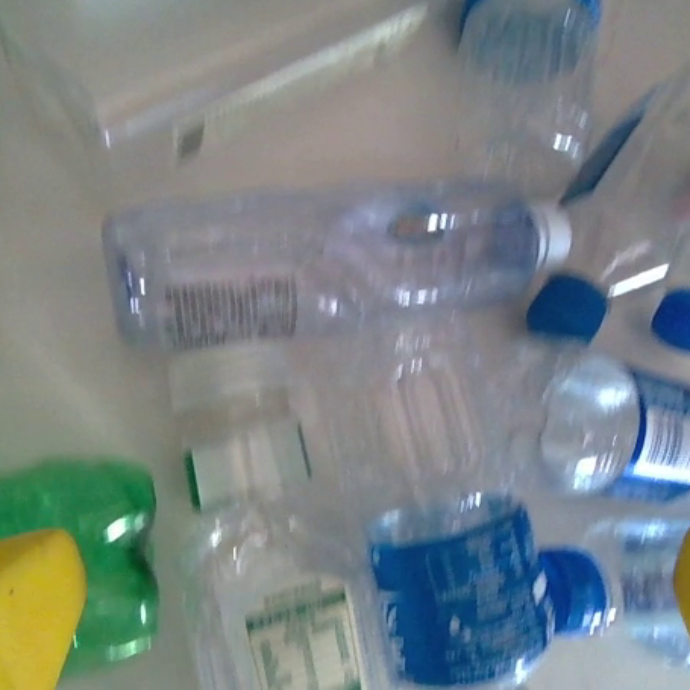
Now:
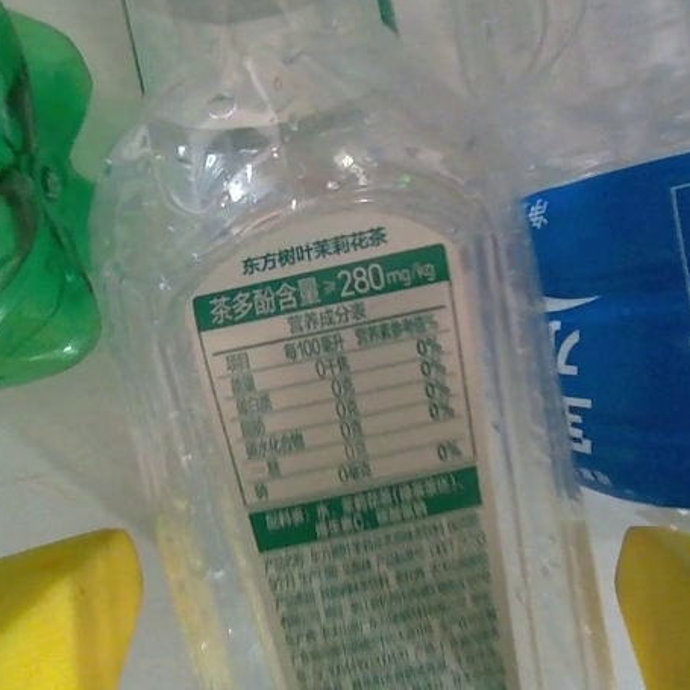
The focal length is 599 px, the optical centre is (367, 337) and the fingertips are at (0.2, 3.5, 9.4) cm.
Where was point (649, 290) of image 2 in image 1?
[421, 592]
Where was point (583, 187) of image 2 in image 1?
[393, 550]
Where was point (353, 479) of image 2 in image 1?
out of view
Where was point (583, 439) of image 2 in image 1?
[401, 656]
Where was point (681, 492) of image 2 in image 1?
[442, 677]
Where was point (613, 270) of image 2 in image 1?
[406, 582]
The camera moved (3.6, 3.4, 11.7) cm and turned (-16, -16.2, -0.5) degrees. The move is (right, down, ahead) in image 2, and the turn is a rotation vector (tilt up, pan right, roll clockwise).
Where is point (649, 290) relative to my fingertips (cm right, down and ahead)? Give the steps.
In image 1: (421, 592)
Lens distortion: small
Without the rotation = (421, 592) rotated by (16, 16.2, 0.5) degrees = (589, 421)
Parallax in y = 421 − 290 = 131 px
Pixels from centre = 421 − 337 = 84 px
Depth = (focal length × move down − pixels from centre × move ahead) ÷ parallax = (599 × 3.4 − 84 × 11.7) ÷ 131 = (2036.6 − 982.8) ÷ 131 = 1053.8 ÷ 131 = 8.0 cm
Right of the camera = (x − centre x) × depth ÷ focal length = (649 − 367) × 8.0 ÷ 599 = 3.8 cm
Down from the camera = (y − centre y) × depth ÷ focal length = (290 − 337) × 8.0 ÷ 599 = -0.6 cm
From the fingertips = (right, down, depth) − fingertips = (3.8, -0.6, 8.0) − (0.2, 3.5, 9.4) = (3.6, -4.1, -1.4) cm
Between the fingers? no
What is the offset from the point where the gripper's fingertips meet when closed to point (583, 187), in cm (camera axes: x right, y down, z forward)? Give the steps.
In image 1: (393, 550)
Lens distortion: small
Without the rotation = (393, 550) rotated by (16, 16.2, 0.5) degrees = (563, 381)
Parallax in y = 381 − 187 = 194 px
Pixels from centre = 381 − 337 = 44 px
Depth = (focal length × move down − pixels from centre × move ahead) ÷ parallax = (599 × 3.4 − 44 × 11.7) ÷ 194 = (2036.6 − 514.8) ÷ 194 = 1521.8 ÷ 194 = 7.8 cm
Right of the camera = (x − centre x) × depth ÷ focal length = (583 − 367) × 7.8 ÷ 599 = 2.8 cm
Down from the camera = (y − centre y) × depth ÷ focal length = (187 − 337) × 7.8 ÷ 599 = -2.0 cm
From the fingertips = (right, down, depth) − fingertips = (2.8, -2.0, 7.8) − (0.2, 3.5, 9.4) = (2.6, -5.5, -1.6) cm
Between the fingers? no
